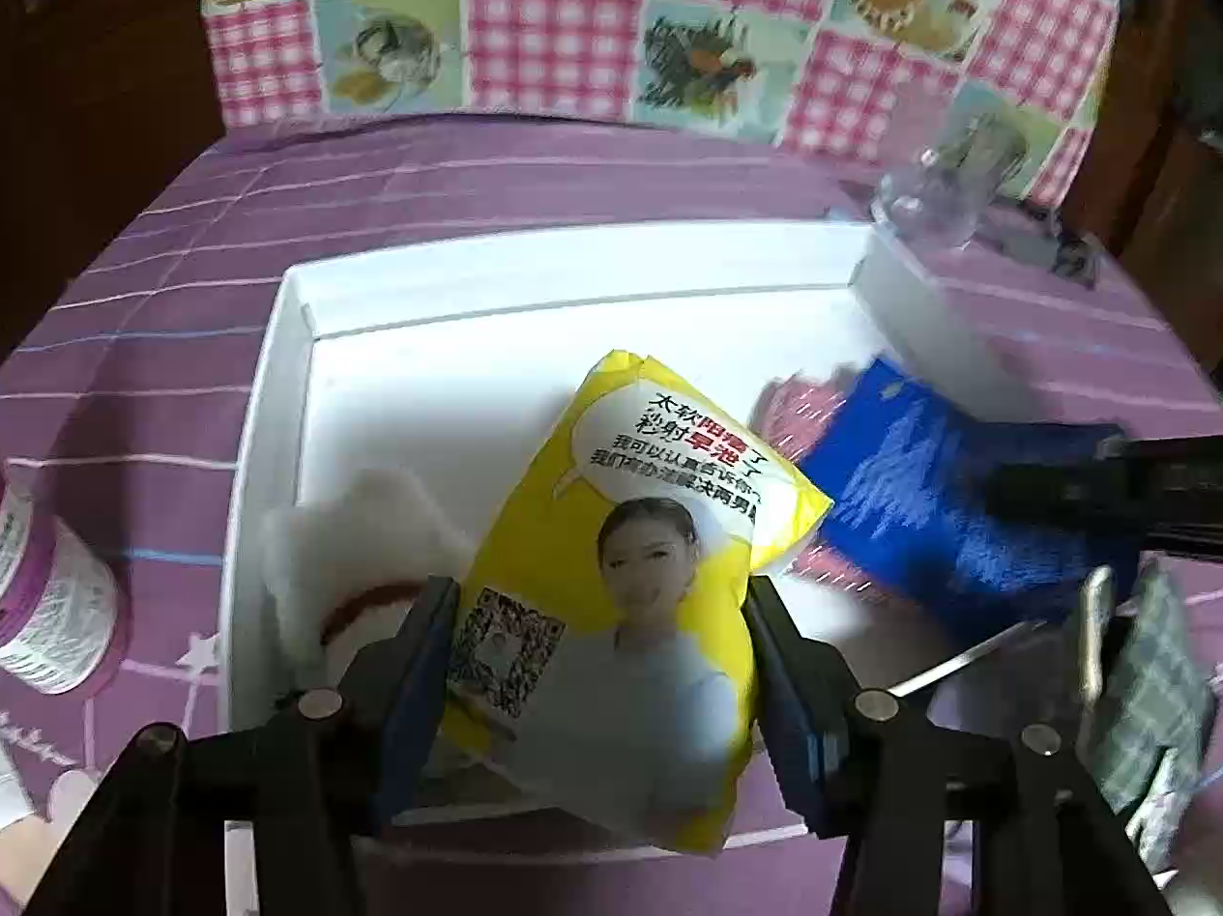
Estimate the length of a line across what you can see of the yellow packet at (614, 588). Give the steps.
Physical span ≈ 5.4 cm
Edge pixels: (481, 546), (747, 630)
Span in the image = √((747 − 481)² + (630 − 546)²) = 279 px
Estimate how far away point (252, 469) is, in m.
0.15
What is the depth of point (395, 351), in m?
0.23
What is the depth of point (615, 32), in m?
0.35
